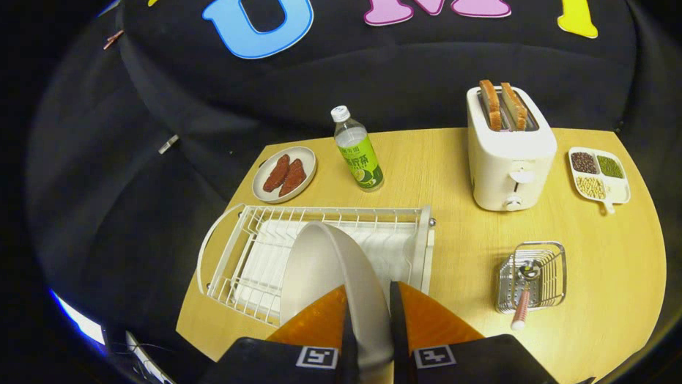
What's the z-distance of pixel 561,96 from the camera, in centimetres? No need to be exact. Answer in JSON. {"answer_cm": 39}
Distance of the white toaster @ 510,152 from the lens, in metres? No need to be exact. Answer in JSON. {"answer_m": 0.25}
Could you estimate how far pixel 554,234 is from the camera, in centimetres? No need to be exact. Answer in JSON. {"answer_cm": 28}
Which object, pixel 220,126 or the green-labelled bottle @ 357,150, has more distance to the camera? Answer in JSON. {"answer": "pixel 220,126"}
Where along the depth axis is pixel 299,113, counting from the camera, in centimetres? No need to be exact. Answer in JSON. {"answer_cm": 68}
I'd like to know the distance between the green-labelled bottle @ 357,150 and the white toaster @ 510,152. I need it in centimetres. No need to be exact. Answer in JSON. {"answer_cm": 25}
